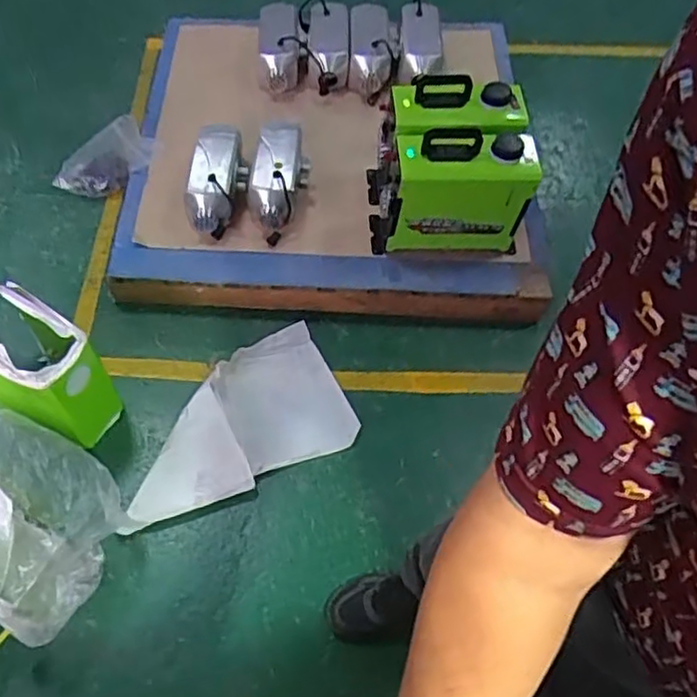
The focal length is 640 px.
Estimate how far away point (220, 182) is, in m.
1.614
